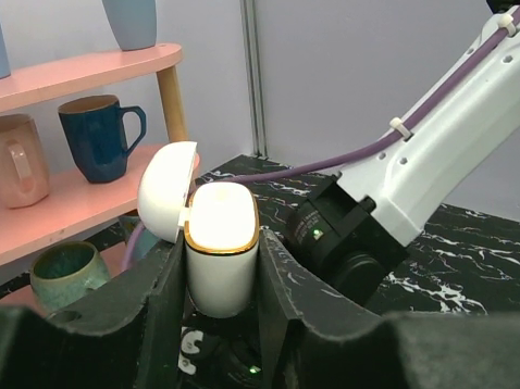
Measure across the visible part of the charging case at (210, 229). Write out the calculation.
Actual span ≈ 5.7 cm
Endpoints: (161, 150), (251, 293)
Span in the image = sqrt((251 - 161)^2 + (293 - 150)^2) = 169 px
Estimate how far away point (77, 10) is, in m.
0.726
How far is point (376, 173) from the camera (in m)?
0.304
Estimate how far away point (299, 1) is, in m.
0.925
